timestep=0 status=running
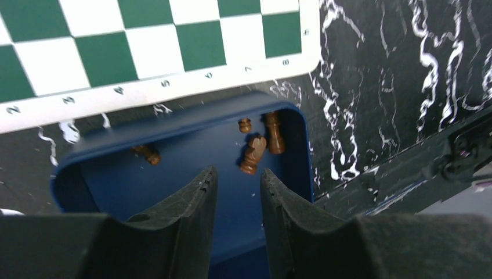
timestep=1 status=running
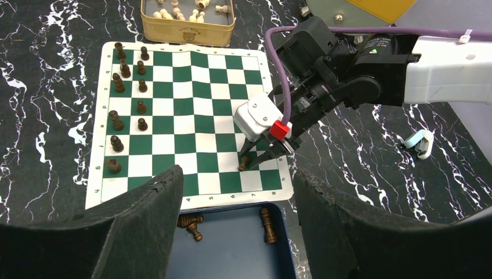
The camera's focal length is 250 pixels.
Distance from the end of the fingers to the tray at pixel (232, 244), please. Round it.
~28 cm
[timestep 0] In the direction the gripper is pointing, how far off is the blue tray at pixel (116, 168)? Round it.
~4 cm
